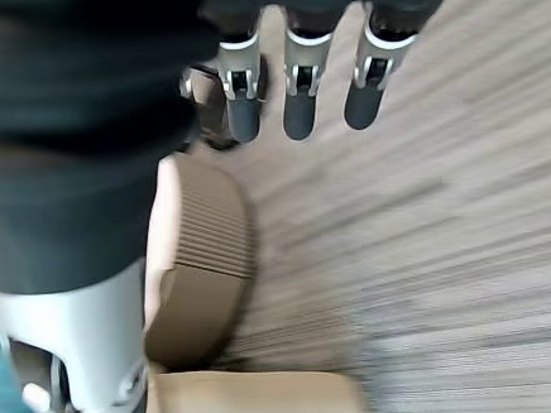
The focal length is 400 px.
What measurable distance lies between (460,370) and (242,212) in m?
0.564

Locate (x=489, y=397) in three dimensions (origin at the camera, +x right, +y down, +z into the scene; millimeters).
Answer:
(287, 260, 583)

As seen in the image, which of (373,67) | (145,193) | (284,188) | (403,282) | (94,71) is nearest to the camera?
(94,71)

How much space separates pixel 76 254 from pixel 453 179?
700 millimetres

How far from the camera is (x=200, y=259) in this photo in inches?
37.51

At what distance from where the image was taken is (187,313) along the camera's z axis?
0.938 m

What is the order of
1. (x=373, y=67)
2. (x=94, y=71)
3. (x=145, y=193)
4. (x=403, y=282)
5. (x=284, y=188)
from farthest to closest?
(x=284, y=188)
(x=403, y=282)
(x=373, y=67)
(x=145, y=193)
(x=94, y=71)

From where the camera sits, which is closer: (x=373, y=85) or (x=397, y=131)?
(x=373, y=85)

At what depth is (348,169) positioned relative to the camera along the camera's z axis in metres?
0.810

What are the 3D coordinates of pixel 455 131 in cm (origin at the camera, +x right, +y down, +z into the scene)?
(28.9, -12.1, 70.2)

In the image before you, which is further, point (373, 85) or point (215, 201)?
point (215, 201)

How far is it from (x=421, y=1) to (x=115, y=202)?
6.5 cm

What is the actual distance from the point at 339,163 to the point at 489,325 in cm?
37.7

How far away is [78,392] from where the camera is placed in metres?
0.090

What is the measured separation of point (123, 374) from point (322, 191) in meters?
0.755

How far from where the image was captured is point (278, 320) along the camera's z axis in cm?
82.3

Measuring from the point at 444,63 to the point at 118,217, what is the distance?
2.577 ft

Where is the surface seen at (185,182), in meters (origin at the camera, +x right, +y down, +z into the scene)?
(-0.247, -0.066, 1.068)

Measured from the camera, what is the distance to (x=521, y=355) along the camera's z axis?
22.72 inches

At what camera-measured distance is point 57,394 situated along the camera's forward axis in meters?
0.089

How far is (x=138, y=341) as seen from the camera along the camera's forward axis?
0.094m

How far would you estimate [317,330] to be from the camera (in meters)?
0.759

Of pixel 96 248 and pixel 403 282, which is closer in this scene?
pixel 96 248
